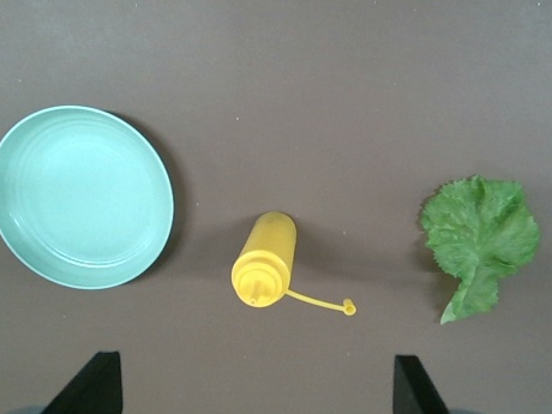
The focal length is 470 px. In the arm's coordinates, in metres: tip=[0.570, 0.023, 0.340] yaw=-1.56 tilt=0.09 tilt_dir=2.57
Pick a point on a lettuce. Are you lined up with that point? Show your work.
Lettuce: pixel (479, 237)
Spot straight below the gripper: (294, 191)
Error right in the image ≈ 0.195 m
Error up in the image ≈ -0.047 m
Image right, in the arm's axes = (cos(yaw), sin(yaw)) = (cos(-1.56), sin(-1.56)) = (0.011, -1.000)
Image up, in the arm's axes = (-sin(yaw), cos(yaw)) = (1.000, 0.011)
Move = error right × image right + error up × image up = 0.195 × (0.011, -1.000) + (-0.047) × (1.000, 0.011) = (-0.045, -0.196) m
New position = tip + move = (0.570, 0.023) + (-0.045, -0.196) = (0.525, -0.173) m
Length of the move = √((-0.045)² + (-0.196)²) = 0.201 m
Lined up (within 0.02 m)? 0.201 ≥ 0.02, so no
